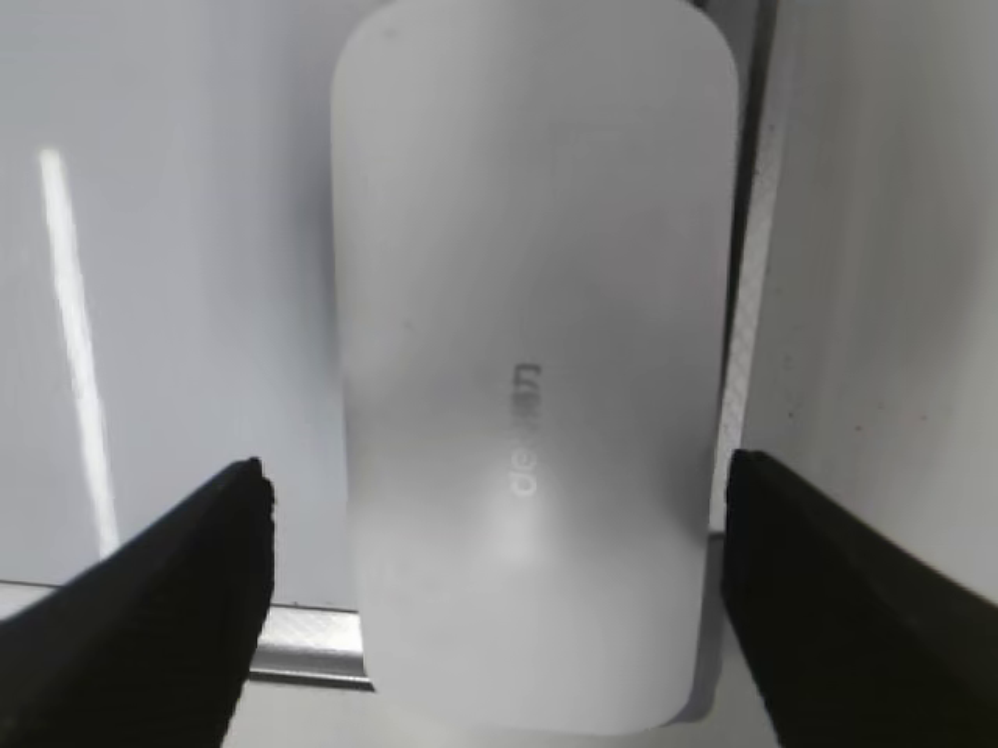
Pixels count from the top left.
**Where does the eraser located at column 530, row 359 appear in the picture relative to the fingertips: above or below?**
above

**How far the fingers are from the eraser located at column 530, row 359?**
25 millimeters

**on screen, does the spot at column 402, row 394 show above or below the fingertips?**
above

